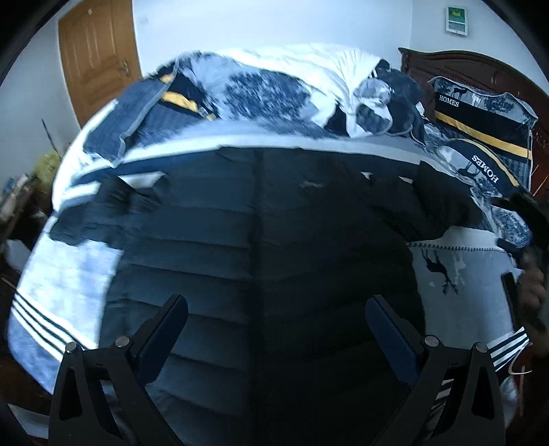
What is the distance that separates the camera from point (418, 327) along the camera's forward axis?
240 mm

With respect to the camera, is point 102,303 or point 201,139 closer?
point 102,303

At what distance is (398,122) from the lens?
0.615 metres

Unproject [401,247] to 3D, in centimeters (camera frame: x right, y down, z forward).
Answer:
(21.9, 1.8, 31.9)

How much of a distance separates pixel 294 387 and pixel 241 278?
15.8 cm

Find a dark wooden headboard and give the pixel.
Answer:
(429, 62)

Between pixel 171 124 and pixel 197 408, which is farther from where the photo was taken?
pixel 171 124

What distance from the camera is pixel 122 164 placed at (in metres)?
0.583

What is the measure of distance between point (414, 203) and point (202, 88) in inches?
33.71

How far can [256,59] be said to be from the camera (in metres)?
0.612

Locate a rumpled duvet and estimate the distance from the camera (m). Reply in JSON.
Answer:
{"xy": [275, 82], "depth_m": 0.611}

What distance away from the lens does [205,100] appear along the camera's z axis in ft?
2.309

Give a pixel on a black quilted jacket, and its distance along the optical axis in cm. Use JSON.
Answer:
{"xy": [261, 261], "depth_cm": 30.0}

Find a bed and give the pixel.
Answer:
(68,274)

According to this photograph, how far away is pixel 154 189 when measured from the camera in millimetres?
419

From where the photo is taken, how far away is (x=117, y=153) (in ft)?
1.915

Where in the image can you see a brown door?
[96, 58]

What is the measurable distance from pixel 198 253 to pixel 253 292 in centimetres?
10.5

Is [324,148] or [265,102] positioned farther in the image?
[265,102]

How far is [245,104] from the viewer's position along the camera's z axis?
0.671 m

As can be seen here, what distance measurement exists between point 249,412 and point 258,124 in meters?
0.791

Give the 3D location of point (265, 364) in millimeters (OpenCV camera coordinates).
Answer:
(-10, 145, 209)
